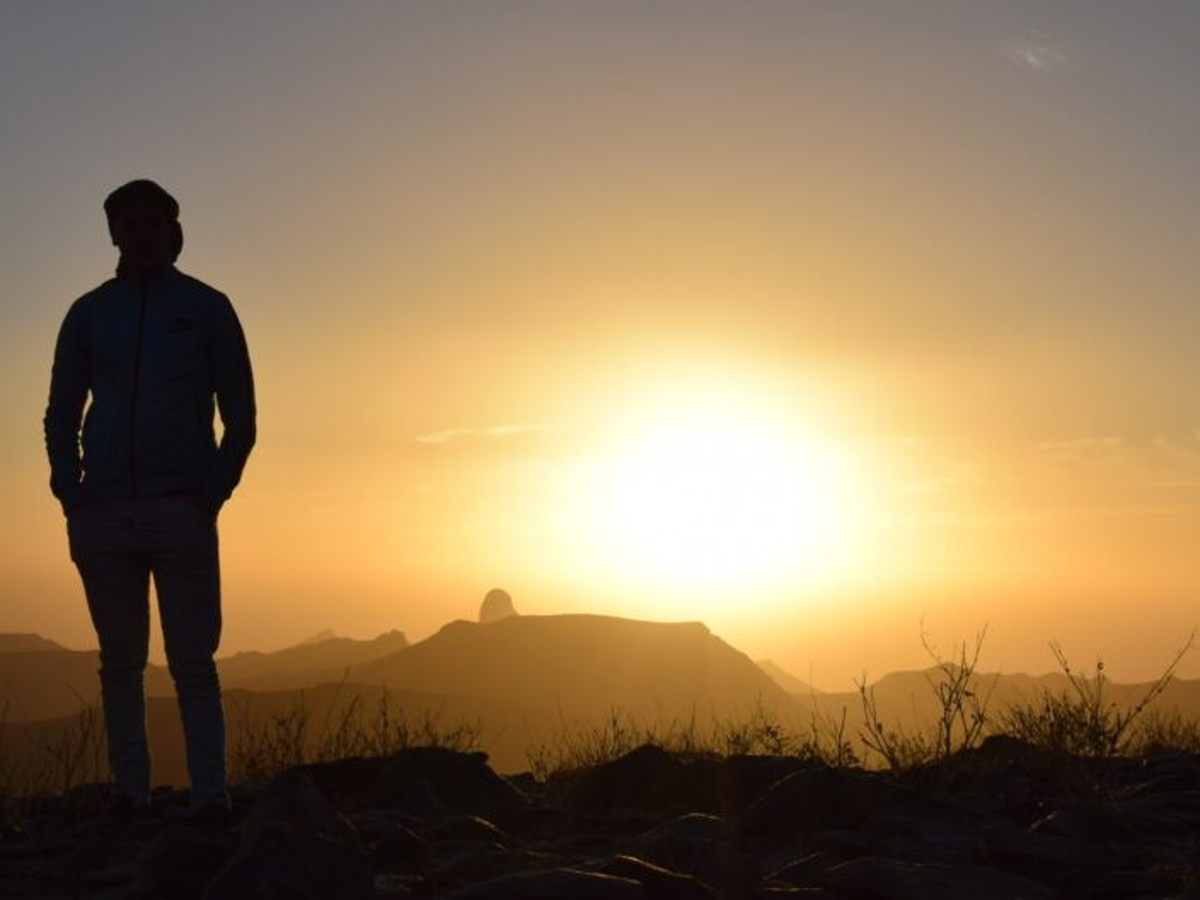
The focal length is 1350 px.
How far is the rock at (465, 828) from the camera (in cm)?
492.2
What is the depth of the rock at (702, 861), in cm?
356.6
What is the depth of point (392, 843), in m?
4.34
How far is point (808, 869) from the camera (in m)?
3.83
